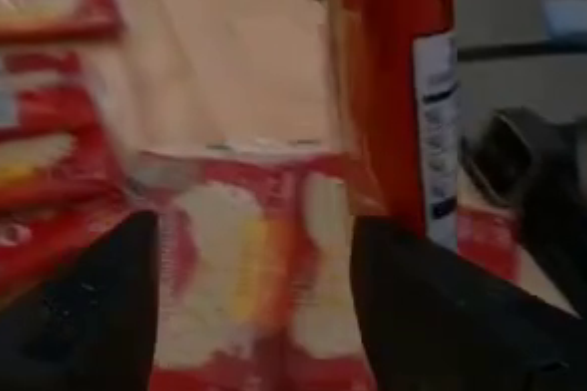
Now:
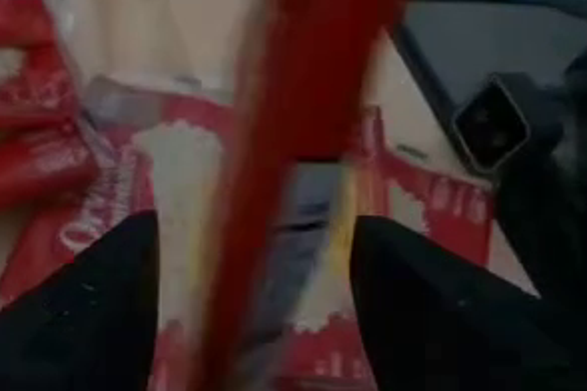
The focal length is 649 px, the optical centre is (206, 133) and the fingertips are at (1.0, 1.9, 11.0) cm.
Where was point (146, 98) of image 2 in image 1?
[183, 165]
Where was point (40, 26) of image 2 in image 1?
[86, 112]
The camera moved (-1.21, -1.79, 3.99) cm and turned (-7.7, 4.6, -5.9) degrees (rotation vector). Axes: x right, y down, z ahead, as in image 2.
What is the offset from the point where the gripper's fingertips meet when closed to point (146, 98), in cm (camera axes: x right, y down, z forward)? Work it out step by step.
Match in image 1: (183, 165)
Lens distortion: small
Corrected for the turn = (183, 165) rotated by (7.7, -4.6, 5.9) degrees = (132, 72)
Disparity in y = 72 - 98 = -26 px
Pixels from centre = 72 - 133 = -61 px
Depth = (focal length * move down - pixels from centre * move ahead) / disparity = (649 * (-1.79) - (-61) * 3.99) / (-26) = (-1161.71 - (-243.39)) / (-26) = -918.32 / (-26) = 35.3 cm
Right of the camera = (x - centre x) * depth / focal length = (146 - 206) * 35.3 / 649 = -3.3 cm
Down from the camera = (y - centre y) * depth / focal length = (98 - 133) * 35.3 / 649 = -1.9 cm
From the fingertips = (right, down, depth) - fingertips = (-3.3, -1.9, 35.3) - (1.0, 1.9, 11.0) = (-4.3, -3.8, 24.3) cm
Is that point where the fingertips would close? no
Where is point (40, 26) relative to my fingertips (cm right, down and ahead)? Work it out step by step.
Match in image 1: (86, 112)
Lens distortion: small
Corrected for the turn = (86, 112) rotated by (7.7, -4.6, 5.9) degrees = (36, 7)
Disparity in y = 7 - 26 = -19 px
Pixels from centre = 7 - 133 = -126 px
Depth = (focal length * move down - pixels from centre * move ahead) / disparity = (649 * (-1.79) - (-126) * 3.99) / (-19) = (-1161.71 - (-502.74)) / (-19) = -658.97 / (-19) = 34.7 cm
Right of the camera = (x - centre x) * depth / focal length = (40 - 206) * 34.7 / 649 = -8.9 cm
Down from the camera = (y - centre y) * depth / focal length = (26 - 133) * 34.7 / 649 = -5.7 cm
From the fingertips = (right, down, depth) - fingertips = (-8.9, -5.7, 34.7) - (1.0, 1.9, 11.0) = (-9.9, -7.6, 23.7) cm
Is that point where the fingertips would close? no
